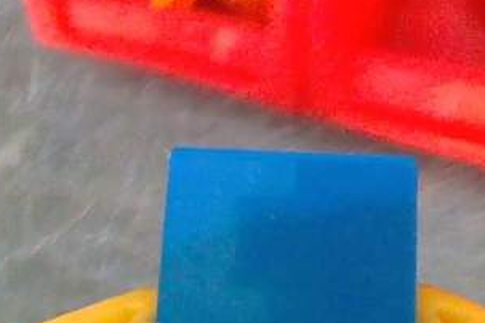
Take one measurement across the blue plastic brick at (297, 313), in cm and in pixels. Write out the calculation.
Physical span ≈ 3.1 cm
Edges: (158, 311), (416, 315)
Span in pixels = √((416 − 158)² + (315 − 311)²) = 258 px
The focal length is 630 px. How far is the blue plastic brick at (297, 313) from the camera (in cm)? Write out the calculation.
Distance = focal length × physical span ÷ span in pixels = 630 × 3.1 ÷ 258 = 7.6 cm
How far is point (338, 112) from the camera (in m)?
0.199
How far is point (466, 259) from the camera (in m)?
0.205
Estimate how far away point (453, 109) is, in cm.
18.4
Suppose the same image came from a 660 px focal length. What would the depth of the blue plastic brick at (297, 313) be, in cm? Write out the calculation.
Distance = focal length × physical span ÷ span in pixels = 660 × 3.1 ÷ 258 = 7.9 cm
